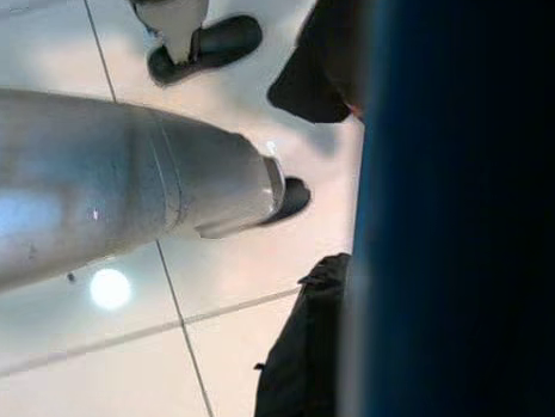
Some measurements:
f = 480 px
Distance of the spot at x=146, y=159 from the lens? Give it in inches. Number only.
9.1

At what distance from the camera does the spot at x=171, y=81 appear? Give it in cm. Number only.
70.3

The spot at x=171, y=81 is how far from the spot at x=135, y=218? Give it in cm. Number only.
52.4

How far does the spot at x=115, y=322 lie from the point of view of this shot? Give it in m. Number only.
0.749

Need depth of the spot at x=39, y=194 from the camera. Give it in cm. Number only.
18.2

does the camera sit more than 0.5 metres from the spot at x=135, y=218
No

